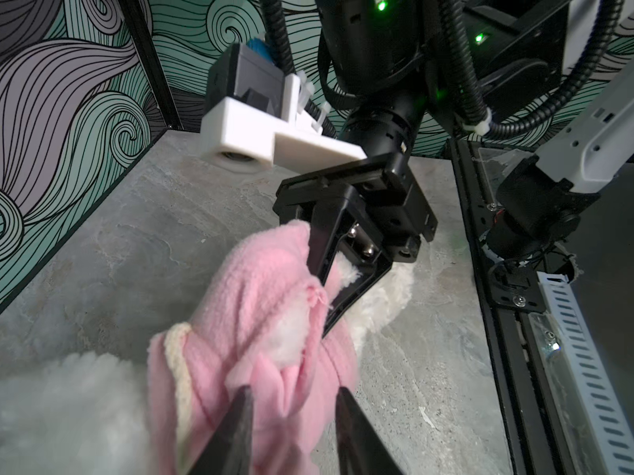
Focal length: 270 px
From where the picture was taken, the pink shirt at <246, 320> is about 10 centimeters away.
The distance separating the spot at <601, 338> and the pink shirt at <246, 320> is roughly 51 centimeters.
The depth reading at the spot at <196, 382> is 9 centimeters.
